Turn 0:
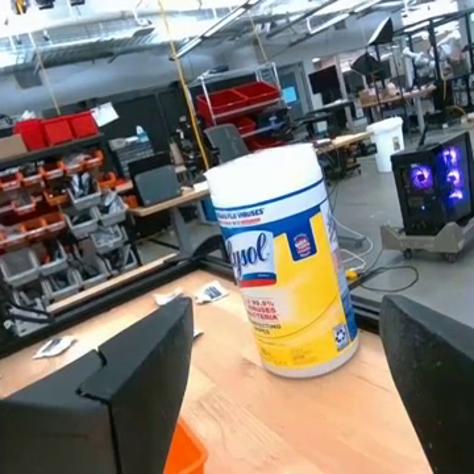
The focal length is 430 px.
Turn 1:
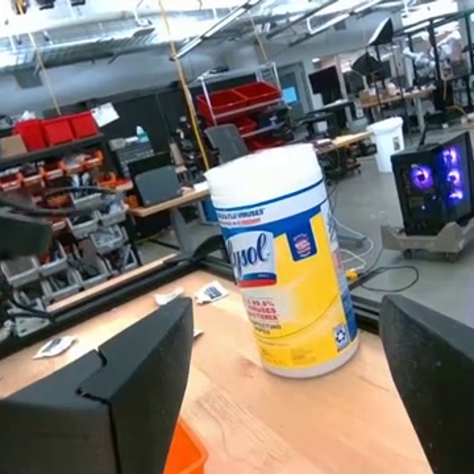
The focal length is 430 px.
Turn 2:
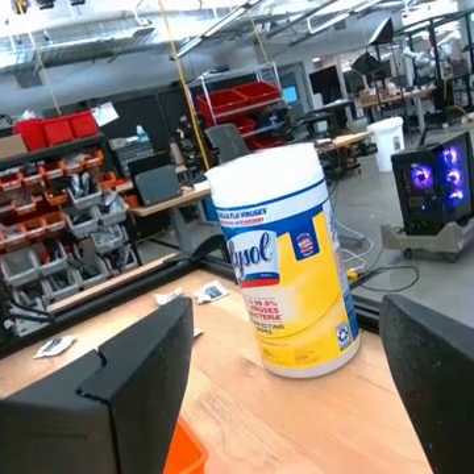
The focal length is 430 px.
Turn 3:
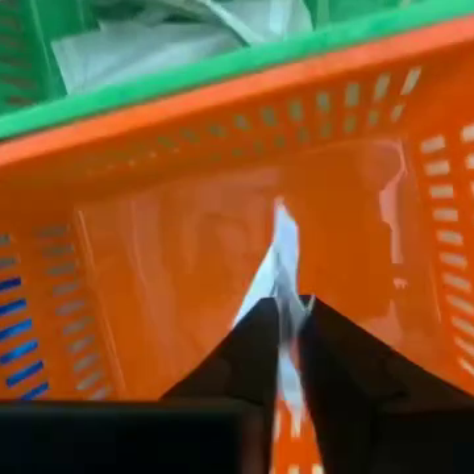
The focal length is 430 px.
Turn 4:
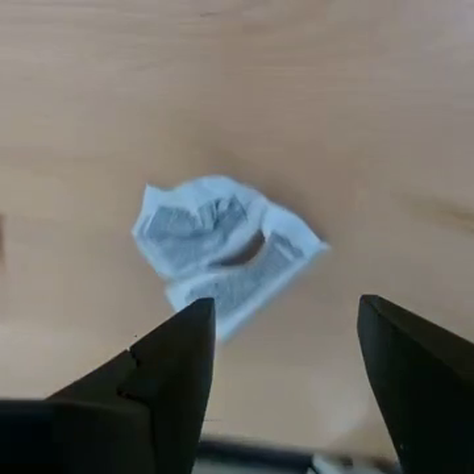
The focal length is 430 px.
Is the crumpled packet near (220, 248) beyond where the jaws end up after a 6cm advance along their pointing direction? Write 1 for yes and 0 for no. 0
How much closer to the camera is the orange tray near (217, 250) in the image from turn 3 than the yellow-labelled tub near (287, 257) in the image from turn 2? 21.3cm
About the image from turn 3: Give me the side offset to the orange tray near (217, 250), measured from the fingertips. left 2.0cm
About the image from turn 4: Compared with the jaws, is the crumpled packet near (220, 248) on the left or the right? left
